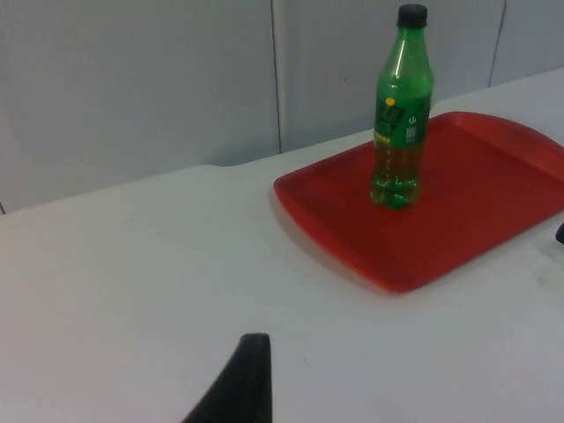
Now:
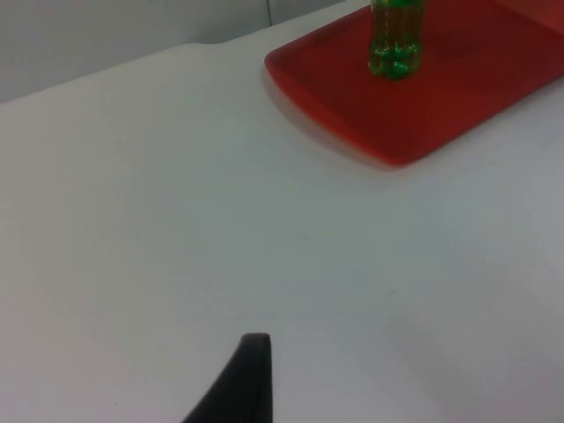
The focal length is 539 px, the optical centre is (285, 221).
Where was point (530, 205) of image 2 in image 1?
[527, 342]
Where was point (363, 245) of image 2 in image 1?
[362, 373]
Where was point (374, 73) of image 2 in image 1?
[375, 202]
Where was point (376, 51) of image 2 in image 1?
[378, 183]
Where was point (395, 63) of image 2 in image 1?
[395, 195]
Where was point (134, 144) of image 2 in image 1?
[143, 256]
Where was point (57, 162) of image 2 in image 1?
[67, 271]
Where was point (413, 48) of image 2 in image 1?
[413, 183]
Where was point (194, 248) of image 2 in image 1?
[192, 365]
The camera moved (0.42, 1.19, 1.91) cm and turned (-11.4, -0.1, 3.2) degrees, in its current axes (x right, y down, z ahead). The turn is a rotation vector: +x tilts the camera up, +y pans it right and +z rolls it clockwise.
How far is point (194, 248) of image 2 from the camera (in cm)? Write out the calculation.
Same point in image 1: (192, 365)
Lens distortion: small
Corrected for the turn = (192, 365) rotated by (11.4, 0.1, -3.2) degrees = (201, 259)
Shift in y = 259 - 248 = 11 px
Pixels from centre = 259 - 221 = 38 px
Depth = (focal length * move down - pixels from centre * move ahead) / shift = (539 * 1.19 - 38 * 1.91) / 11 = (641.41 - 72.58) / 11 = 568.83 / 11 = 51.7 cm
